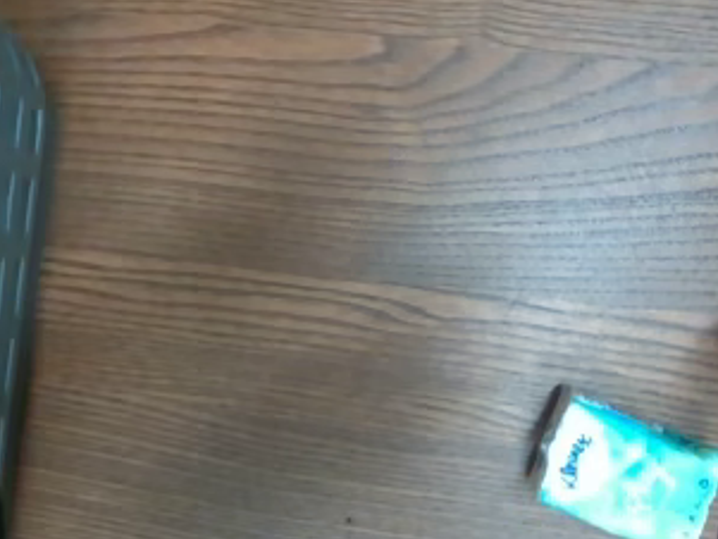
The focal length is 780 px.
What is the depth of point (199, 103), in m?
0.392
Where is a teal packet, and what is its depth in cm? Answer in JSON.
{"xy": [628, 475], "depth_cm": 34.3}
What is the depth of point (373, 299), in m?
0.382
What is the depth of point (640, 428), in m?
0.344
